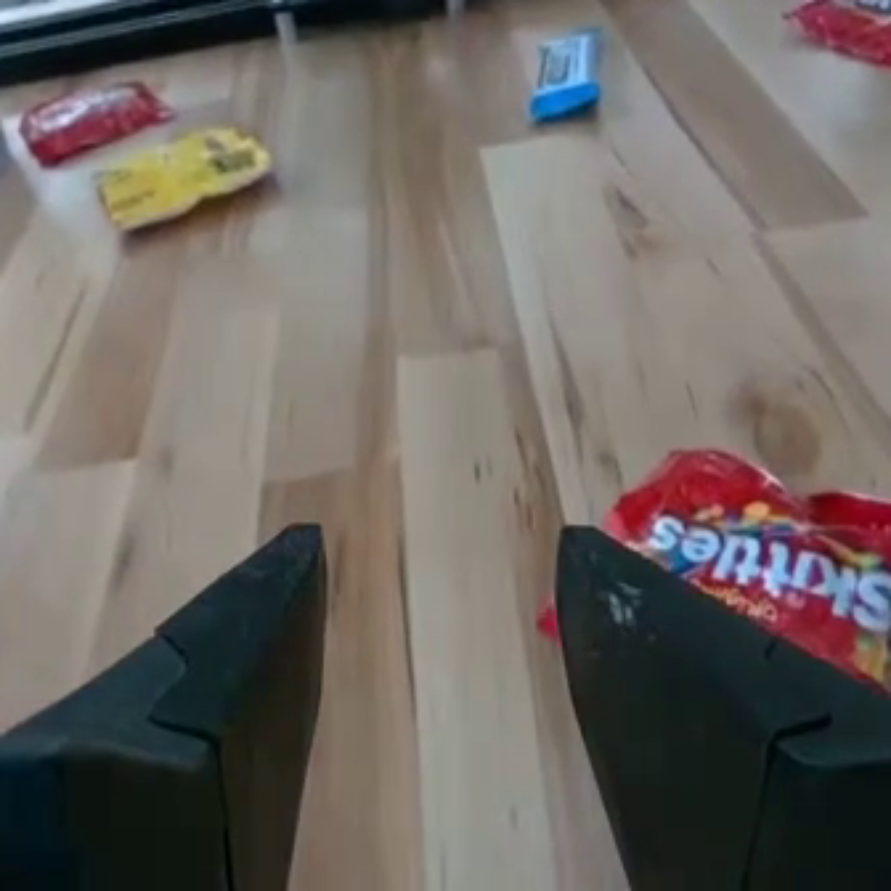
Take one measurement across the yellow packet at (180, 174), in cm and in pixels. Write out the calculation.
Physical span ~ 8.3 cm
Opposite edges: (104, 206), (258, 142)
Span in pixels = sqrt((258 - 104)**2 + (206 - 142)**2) = 167 px
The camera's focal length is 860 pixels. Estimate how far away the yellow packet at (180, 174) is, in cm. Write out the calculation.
Depth = focal length * physical span / span in pixels = 860 * 8.3 / 167 = 42.7 cm
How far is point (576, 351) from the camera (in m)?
0.286
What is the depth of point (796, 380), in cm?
25.9
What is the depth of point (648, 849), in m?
0.079
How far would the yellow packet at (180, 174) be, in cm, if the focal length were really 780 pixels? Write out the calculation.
Depth = focal length * physical span / span in pixels = 780 * 8.3 / 167 = 38.8 cm
